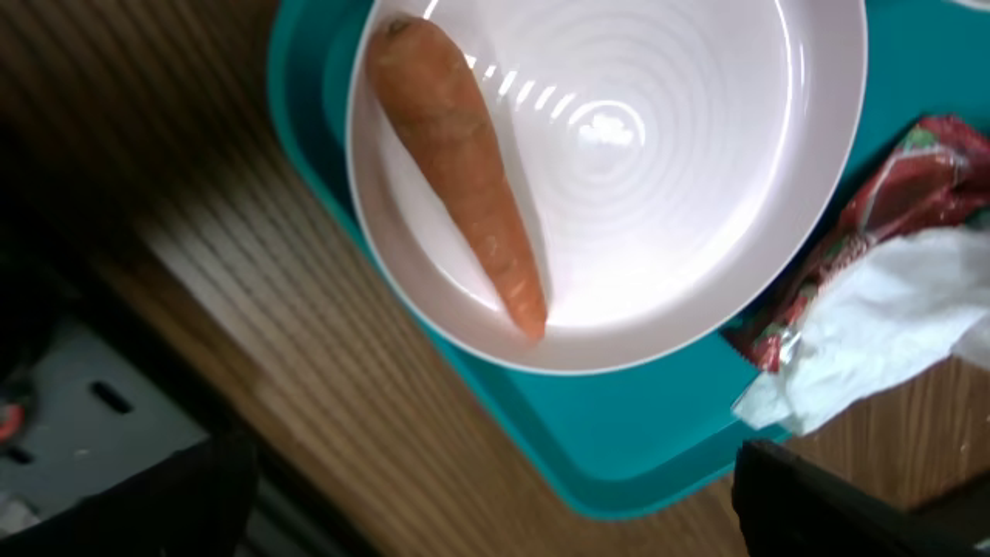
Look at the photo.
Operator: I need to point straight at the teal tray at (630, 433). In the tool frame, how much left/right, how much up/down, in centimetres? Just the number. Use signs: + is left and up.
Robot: (-7.2, -12.2)
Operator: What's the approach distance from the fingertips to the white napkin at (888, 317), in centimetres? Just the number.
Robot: 12.2
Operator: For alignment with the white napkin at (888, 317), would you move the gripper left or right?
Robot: right
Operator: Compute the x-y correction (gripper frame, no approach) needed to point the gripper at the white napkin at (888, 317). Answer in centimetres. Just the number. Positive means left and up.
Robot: (-17.5, -4.1)
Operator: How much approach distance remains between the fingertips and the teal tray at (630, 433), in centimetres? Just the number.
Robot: 13.6
